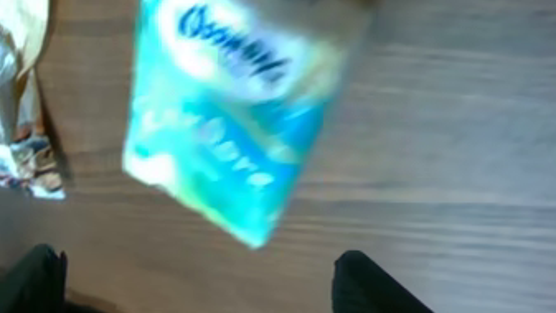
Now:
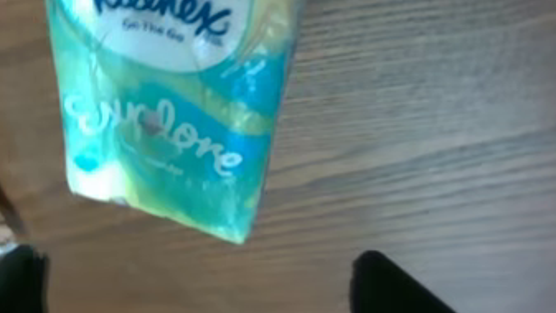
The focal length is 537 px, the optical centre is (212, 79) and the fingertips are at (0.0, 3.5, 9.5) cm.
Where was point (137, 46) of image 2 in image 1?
[204, 72]
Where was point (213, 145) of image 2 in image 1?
[249, 164]
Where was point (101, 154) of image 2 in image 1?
[155, 146]
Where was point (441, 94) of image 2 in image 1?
[480, 152]
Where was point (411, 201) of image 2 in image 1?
[431, 243]
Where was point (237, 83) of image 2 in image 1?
[280, 121]
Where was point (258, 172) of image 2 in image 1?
[284, 193]
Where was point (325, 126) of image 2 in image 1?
[363, 154]
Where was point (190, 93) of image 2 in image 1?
[240, 118]
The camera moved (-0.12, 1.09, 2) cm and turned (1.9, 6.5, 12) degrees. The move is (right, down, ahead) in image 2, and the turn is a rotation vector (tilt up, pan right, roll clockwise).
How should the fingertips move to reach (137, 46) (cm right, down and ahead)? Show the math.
Same point in image 1: (204, 72)
Lens distortion: small
Corrected for the turn = (204, 72) rotated by (-1.9, -6.5, -12) degrees = (144, 98)
Shift in y = 98 - 46 = 52 px
Pixels from centre = 98 - 79 = 19 px
Depth = (focal length * move down - pixels from centre * move ahead) / shift = (537 * 1.09 - 19 * 2) / 52 = (585.33 - 38) / 52 = 547.33 / 52 = 10.5 cm
Right of the camera = (x - centre x) * depth / focal length = (137 - 212) * 10.5 / 537 = -1.5 cm
Down from the camera = (y - centre y) * depth / focal length = (46 - 79) * 10.5 / 537 = -0.6 cm
Offset = (right, down, depth) - fingertips = (-1.5, -0.6, 10.5) - (0.0, 3.5, 9.5) = (-1.5, -4.1, 1.0) cm
Would the fingertips close on that exact spot? no
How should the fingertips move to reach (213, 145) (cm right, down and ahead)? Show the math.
Same point in image 1: (249, 164)
Lens distortion: small
Corrected for the turn = (249, 164) rotated by (-1.9, -6.5, -12) degrees = (207, 179)
Shift in y = 179 - 145 = 34 px
Pixels from centre = 179 - 79 = 100 px
Depth = (focal length * move down - pixels from centre * move ahead) / shift = (537 * 1.09 - 100 * 2) / 34 = (585.33 - 200) / 34 = 385.33 / 34 = 11.3 cm
Right of the camera = (x - centre x) * depth / focal length = (213 - 212) * 11.3 / 537 = 0.0 cm
Down from the camera = (y - centre y) * depth / focal length = (145 - 79) * 11.3 / 537 = 1.4 cm
Offset = (right, down, depth) - fingertips = (0.0, 1.4, 11.3) - (0.0, 3.5, 9.5) = (0.0, -2.1, 1.8) cm
Would the fingertips close on that exact spot? no
